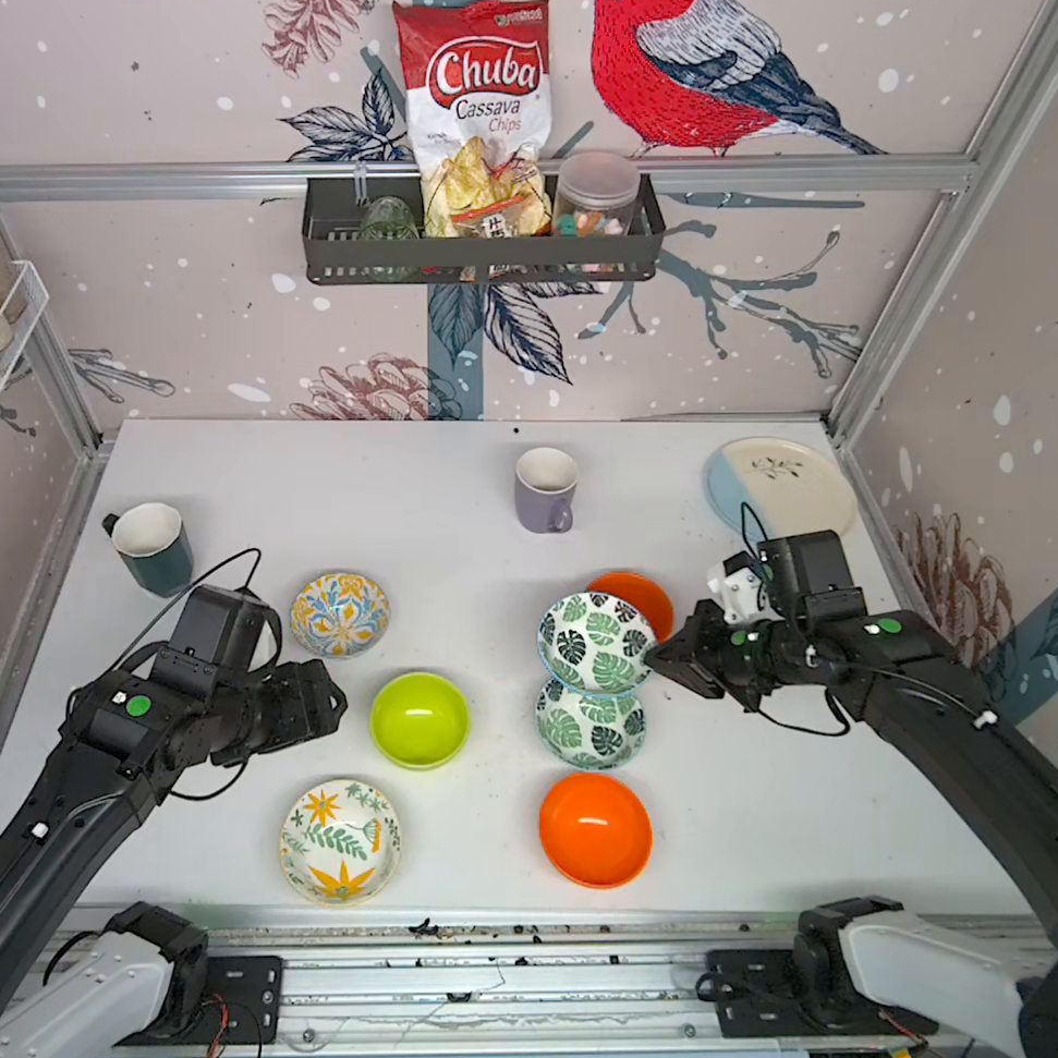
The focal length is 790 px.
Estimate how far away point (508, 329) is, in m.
1.178
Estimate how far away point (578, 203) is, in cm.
83.4
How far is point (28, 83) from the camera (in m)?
0.899
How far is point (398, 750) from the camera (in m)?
0.880
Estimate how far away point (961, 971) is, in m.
0.525
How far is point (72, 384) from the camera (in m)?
1.205
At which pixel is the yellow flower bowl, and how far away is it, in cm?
(341, 842), 82.9 cm
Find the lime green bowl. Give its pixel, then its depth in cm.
(420, 722), 90.0 cm
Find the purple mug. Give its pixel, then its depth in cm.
(547, 476), 109.6 cm
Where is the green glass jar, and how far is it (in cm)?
(388, 220), 95.0 cm
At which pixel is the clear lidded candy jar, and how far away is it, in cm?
(598, 190), 83.0 cm
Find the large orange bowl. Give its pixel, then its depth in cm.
(595, 828), 82.5 cm
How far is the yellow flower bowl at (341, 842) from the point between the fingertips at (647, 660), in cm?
37.1
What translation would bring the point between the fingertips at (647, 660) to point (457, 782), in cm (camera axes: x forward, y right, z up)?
6.8, -19.3, -15.0
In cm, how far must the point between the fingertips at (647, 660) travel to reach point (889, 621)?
26.3
